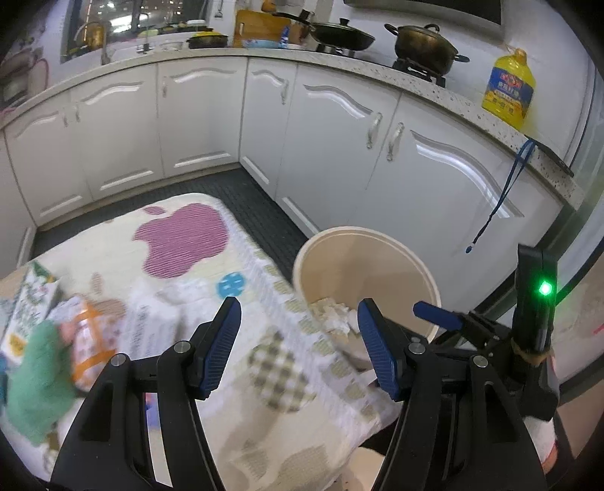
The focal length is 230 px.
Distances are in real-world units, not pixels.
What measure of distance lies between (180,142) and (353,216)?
3.232 ft

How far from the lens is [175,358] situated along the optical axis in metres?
0.07

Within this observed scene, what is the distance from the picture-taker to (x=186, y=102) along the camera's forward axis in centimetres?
89.2

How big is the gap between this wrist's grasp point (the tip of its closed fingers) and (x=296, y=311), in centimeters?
10.6

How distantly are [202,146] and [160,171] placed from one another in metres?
0.28

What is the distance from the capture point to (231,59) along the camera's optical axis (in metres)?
0.84

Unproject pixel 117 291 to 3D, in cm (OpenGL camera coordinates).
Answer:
(-20.2, -4.9, -19.8)

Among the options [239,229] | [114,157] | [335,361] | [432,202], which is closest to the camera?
[335,361]

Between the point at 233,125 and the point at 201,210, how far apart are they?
1080 mm

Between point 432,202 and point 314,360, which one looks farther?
point 432,202

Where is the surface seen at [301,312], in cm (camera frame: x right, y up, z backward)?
(0.2, -6.6, -23.4)

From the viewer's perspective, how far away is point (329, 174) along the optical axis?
0.74 meters

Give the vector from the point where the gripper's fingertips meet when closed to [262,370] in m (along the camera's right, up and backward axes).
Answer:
(-0.031, -0.072, -0.051)

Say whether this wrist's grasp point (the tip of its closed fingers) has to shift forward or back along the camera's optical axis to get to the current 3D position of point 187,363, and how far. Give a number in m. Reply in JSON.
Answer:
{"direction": "back", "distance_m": 0.061}

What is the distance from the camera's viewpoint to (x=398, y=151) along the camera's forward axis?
0.50m

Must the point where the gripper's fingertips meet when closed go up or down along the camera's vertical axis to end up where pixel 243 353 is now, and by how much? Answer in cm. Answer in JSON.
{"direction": "down", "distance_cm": 6.0}

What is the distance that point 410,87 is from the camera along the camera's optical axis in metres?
0.38

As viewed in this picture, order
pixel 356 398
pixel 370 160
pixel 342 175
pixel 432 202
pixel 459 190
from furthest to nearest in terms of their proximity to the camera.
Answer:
pixel 342 175
pixel 370 160
pixel 432 202
pixel 459 190
pixel 356 398

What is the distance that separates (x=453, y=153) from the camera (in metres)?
0.39

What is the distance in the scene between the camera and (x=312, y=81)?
2.093ft

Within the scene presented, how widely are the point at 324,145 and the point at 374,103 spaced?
0.793ft

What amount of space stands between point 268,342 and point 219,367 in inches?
4.97

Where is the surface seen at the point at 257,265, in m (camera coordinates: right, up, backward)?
(-0.047, -0.020, -0.261)

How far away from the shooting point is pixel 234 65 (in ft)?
2.87

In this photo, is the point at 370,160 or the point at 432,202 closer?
the point at 432,202

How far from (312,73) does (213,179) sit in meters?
0.85
